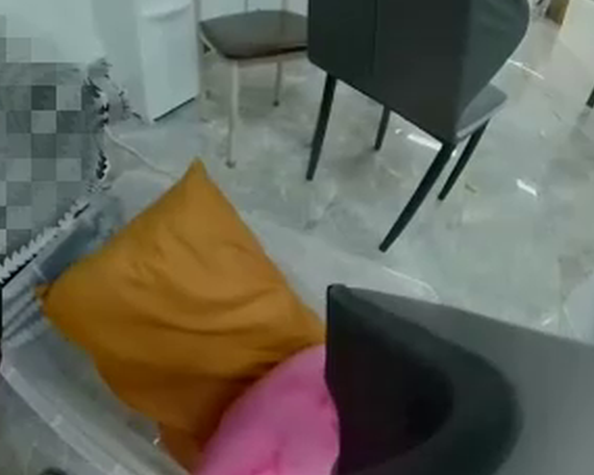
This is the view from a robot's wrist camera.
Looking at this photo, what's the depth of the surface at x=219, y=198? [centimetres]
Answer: Its depth is about 55.2 cm.
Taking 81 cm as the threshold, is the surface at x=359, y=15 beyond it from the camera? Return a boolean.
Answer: false
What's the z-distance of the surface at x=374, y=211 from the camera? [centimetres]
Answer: It's about 109.6 cm away.
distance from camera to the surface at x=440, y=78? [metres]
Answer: The surface at x=440, y=78 sits about 0.515 m away.
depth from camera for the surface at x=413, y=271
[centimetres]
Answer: Somewhere near 99.6 cm.
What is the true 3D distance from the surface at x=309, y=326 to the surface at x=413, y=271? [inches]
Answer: Looks like 19.6 in.
